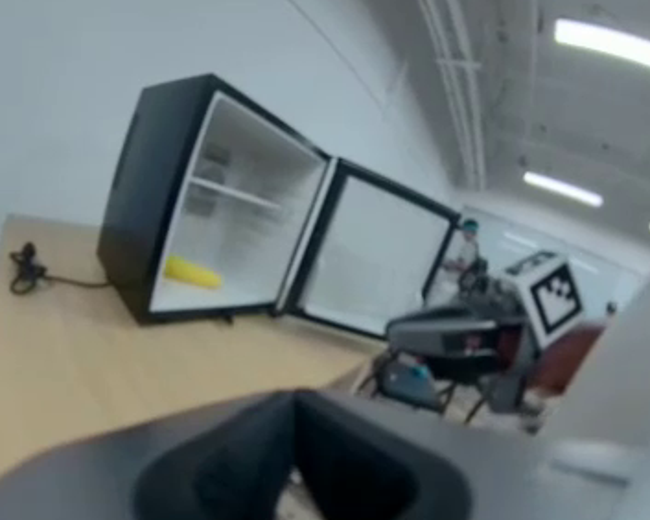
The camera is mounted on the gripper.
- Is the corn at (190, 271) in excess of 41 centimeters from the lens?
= Yes.
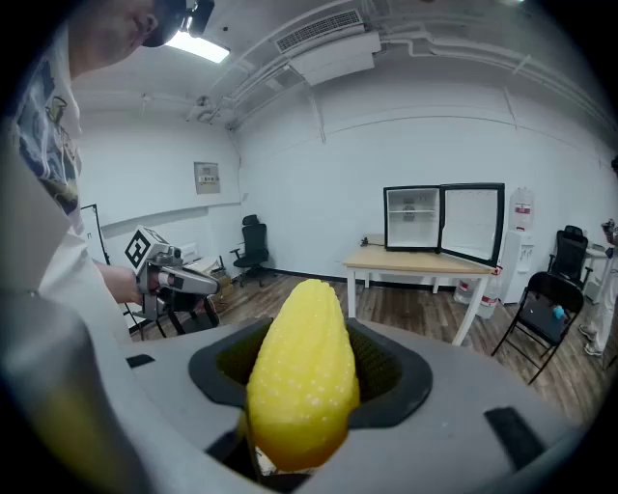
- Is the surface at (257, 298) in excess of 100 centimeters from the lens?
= Yes.
